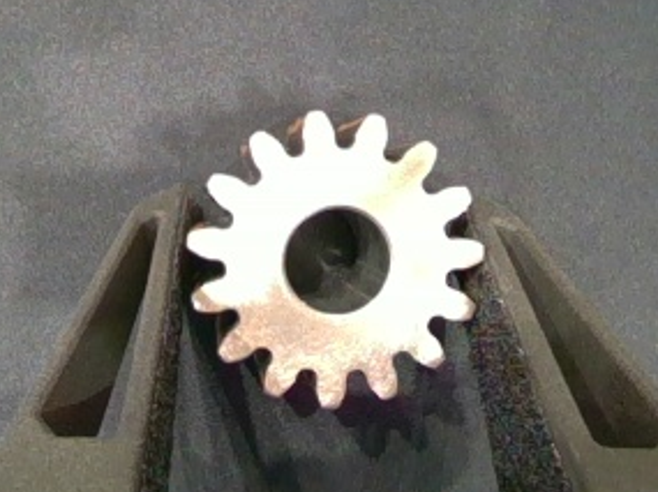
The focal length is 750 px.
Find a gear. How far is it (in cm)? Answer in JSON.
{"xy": [335, 250], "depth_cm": 12.3}
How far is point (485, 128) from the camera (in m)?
0.132
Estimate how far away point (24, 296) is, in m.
0.125
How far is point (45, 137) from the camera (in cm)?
12.3
